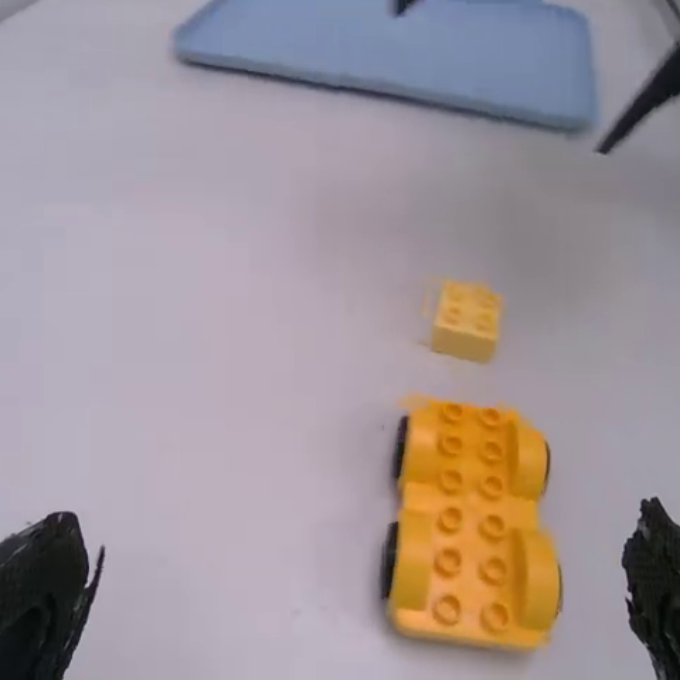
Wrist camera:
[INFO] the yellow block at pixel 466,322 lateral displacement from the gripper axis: 57 millimeters to the right
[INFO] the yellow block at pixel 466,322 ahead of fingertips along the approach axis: 183 millimeters
